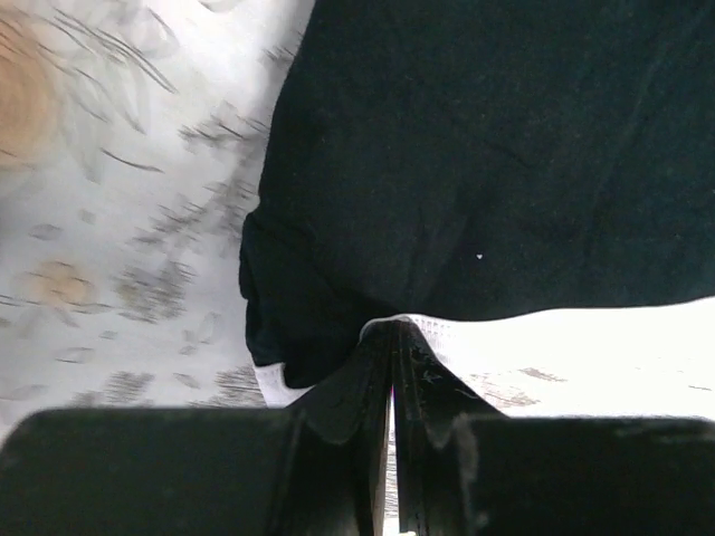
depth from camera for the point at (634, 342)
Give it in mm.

171 millimeters

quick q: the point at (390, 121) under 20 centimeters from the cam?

Yes

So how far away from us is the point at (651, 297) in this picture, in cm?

15 centimeters

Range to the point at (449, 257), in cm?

13 centimeters

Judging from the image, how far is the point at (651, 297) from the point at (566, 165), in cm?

6 centimeters

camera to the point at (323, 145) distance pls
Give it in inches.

5 inches

